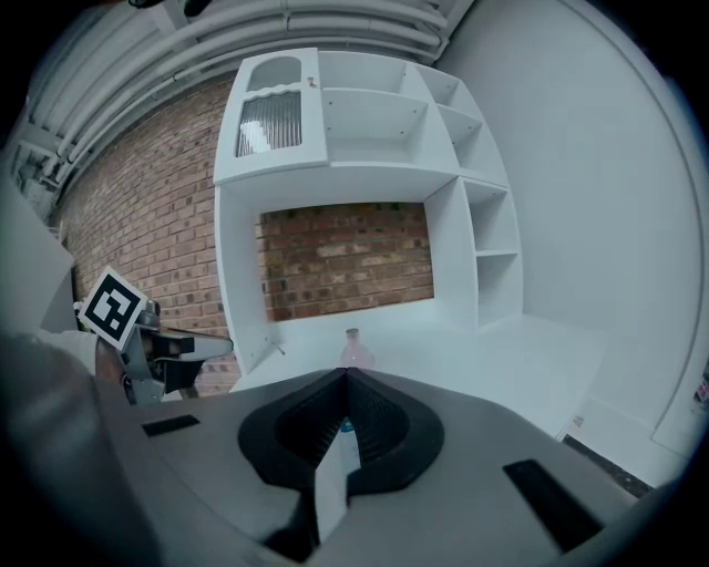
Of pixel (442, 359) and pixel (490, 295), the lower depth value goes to pixel (442, 359).
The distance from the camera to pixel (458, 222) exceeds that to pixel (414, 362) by 10.7 cm.
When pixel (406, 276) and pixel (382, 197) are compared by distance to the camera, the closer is pixel (382, 197).
